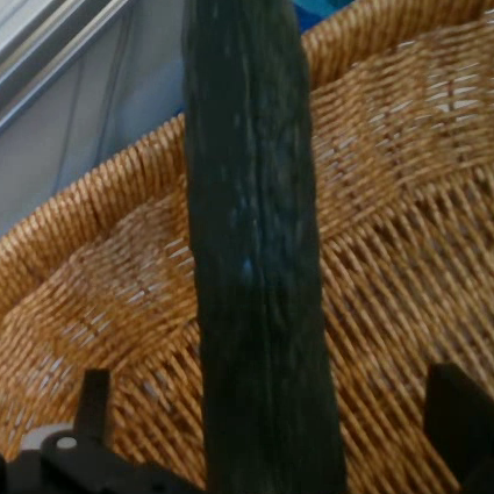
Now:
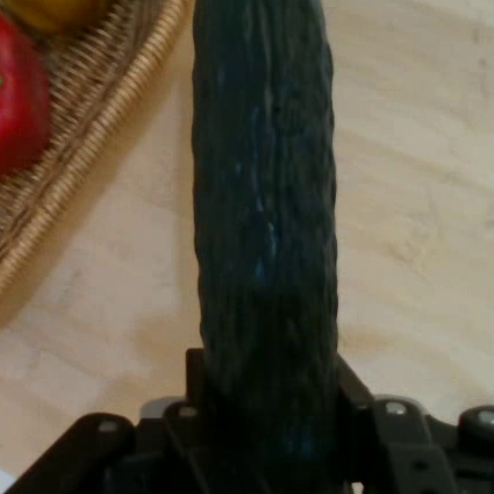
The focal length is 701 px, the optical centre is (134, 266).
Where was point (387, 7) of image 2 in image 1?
out of view
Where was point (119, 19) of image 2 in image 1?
out of view
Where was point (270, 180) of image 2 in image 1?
moved
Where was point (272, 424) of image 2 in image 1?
moved
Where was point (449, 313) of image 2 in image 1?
out of view
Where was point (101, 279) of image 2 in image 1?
out of view
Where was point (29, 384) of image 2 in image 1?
out of view
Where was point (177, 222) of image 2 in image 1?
out of view
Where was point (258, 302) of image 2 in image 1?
moved
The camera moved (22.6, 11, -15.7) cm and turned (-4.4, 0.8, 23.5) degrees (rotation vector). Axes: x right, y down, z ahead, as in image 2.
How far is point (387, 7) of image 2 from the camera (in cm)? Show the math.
Match in image 1: out of view, so can't triangulate
Depth ≈ 36.1 cm
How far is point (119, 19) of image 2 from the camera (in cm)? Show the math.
Match in image 1: out of view, so can't triangulate
Depth ≈ 37.2 cm
